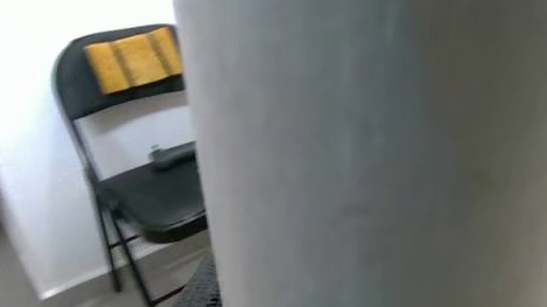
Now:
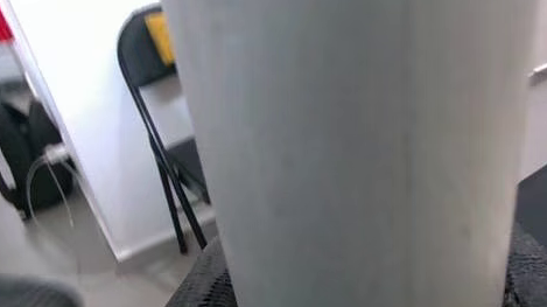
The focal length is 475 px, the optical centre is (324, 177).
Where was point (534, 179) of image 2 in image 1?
hidden
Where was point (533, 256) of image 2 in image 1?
on the gripper
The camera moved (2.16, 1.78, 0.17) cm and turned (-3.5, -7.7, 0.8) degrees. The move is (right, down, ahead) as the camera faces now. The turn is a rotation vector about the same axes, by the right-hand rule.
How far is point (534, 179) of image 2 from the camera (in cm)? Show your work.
Same point in image 1: hidden, so can't triangulate
Depth: about 37.2 cm
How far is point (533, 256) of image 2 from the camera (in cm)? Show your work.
Same point in image 1: it moves with the camera, so can't triangulate
Depth: about 7.1 cm
